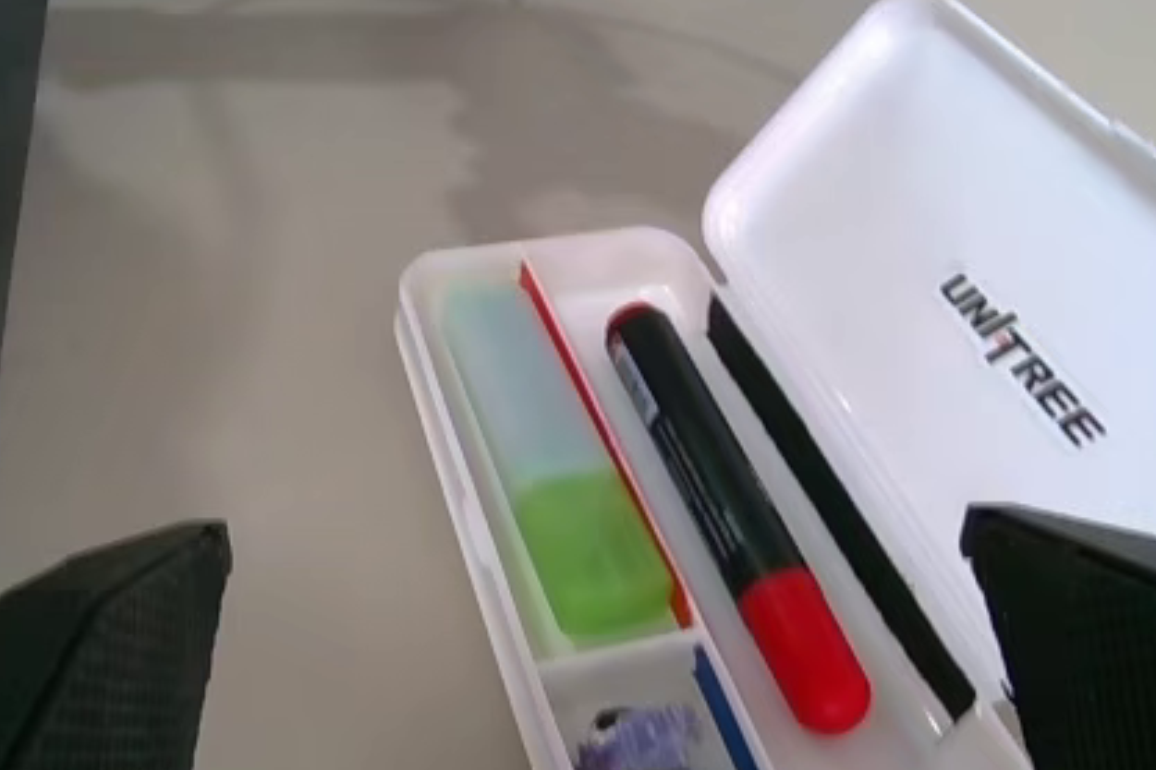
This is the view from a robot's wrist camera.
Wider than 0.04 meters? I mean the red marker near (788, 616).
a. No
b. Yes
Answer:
a.
